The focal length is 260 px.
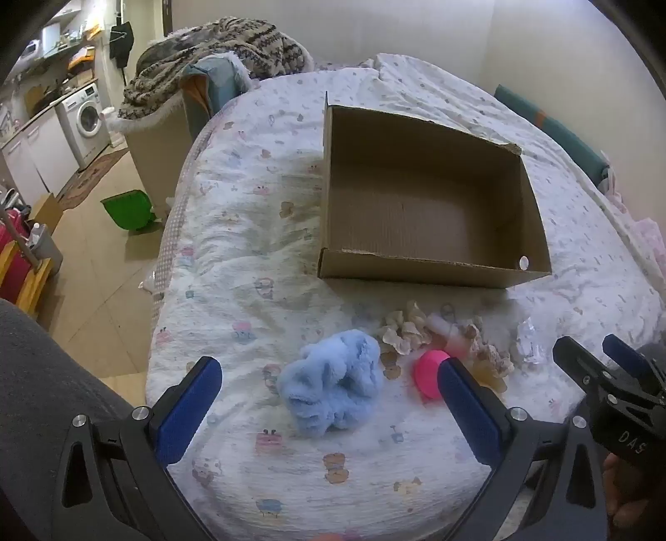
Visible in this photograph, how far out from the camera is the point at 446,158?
30.7 cm

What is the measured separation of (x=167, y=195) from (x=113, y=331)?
56.0 cm

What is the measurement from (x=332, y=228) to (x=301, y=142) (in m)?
0.275

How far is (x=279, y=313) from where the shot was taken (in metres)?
0.251

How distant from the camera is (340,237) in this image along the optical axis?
31.3 cm

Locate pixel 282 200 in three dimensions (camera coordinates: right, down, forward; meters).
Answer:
(-0.067, -0.118, 0.347)

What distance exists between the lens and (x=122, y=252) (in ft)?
2.906

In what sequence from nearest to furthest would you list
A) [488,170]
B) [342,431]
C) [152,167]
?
[342,431]
[488,170]
[152,167]

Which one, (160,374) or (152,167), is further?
(152,167)

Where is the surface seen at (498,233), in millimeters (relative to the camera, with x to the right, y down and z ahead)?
(263, -78, 334)

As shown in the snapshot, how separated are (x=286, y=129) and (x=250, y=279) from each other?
39.3cm

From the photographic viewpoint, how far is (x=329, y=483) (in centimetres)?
15.8

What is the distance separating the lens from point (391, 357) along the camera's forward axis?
24.1cm

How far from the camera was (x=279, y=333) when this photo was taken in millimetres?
244

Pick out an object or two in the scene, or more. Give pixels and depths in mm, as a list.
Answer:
- fluffy light-blue scrunchie (333, 381): 173 mm
- bed (250, 258): 291 mm

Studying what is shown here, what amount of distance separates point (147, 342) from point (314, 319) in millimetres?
770

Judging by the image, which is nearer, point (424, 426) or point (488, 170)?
point (424, 426)

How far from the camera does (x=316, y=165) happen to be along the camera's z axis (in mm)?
414
